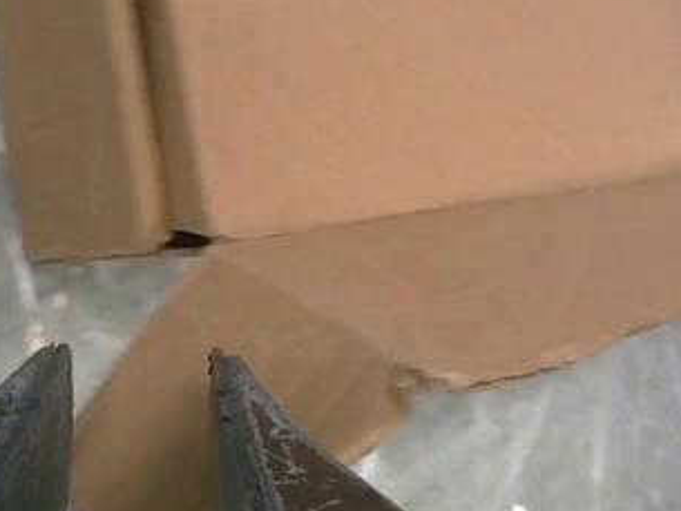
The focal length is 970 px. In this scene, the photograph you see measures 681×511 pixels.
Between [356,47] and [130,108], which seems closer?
[130,108]

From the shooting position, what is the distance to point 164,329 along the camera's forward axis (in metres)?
0.171

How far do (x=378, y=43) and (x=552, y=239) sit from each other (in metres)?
0.058

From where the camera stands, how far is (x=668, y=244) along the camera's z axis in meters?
0.232

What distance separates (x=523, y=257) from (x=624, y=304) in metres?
0.025

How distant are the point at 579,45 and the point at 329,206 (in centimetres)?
10.9

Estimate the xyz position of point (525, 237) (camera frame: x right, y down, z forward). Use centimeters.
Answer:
(3.9, -0.4, 21.9)

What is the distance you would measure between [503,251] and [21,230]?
0.117 m

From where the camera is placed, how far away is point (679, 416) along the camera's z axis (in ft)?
1.462

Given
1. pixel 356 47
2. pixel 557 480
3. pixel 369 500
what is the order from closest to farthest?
pixel 369 500
pixel 356 47
pixel 557 480

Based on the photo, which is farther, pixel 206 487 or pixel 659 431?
pixel 659 431

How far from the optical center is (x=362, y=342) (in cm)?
15.2

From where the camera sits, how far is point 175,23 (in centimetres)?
18.6

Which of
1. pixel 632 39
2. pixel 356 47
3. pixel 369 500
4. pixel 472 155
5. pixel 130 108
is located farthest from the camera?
pixel 632 39

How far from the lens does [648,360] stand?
1.413 feet

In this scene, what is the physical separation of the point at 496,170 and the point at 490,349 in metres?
0.098

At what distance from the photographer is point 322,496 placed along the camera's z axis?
90 millimetres

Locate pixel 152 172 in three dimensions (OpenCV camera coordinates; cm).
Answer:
(-3.8, -1.7, 19.0)

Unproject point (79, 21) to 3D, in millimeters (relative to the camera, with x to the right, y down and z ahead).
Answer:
(-55, -49, 196)

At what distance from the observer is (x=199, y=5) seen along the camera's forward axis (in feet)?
0.624

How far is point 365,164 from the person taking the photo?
21.5 cm

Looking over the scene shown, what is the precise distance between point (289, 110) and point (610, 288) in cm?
7.2
